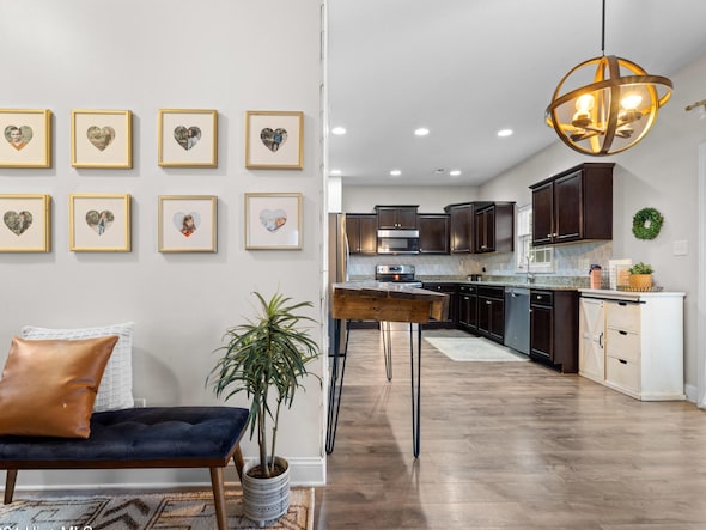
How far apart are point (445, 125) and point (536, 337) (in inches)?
111

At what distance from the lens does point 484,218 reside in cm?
726

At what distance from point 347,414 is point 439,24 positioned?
117 inches

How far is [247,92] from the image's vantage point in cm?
201

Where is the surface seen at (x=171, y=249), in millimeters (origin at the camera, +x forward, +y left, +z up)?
(1988, 908, 76)

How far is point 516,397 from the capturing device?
3406mm

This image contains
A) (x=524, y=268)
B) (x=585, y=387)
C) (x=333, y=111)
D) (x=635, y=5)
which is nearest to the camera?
(x=635, y=5)

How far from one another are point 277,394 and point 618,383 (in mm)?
3329

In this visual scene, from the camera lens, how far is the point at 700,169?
10.7ft

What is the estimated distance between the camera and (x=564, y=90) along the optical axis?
3787 mm

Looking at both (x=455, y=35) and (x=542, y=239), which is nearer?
(x=455, y=35)

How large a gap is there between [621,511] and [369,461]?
121 cm

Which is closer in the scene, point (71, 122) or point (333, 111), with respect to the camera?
point (71, 122)

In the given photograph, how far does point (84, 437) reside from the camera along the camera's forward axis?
1.50 m

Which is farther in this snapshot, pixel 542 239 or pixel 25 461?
pixel 542 239

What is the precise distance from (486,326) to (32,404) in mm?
5907

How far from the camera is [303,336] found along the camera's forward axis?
176cm

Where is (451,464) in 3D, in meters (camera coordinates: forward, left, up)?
(2.19, -0.55, -1.12)

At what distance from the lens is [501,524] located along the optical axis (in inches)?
65.4

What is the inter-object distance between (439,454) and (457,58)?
3078 mm

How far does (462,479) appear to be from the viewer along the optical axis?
2.03m

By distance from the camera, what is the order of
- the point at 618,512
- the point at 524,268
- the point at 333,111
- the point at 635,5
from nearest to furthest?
the point at 618,512 < the point at 635,5 < the point at 333,111 < the point at 524,268

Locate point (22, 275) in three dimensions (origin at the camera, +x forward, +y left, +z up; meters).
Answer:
(1.98, 1.65, -0.06)
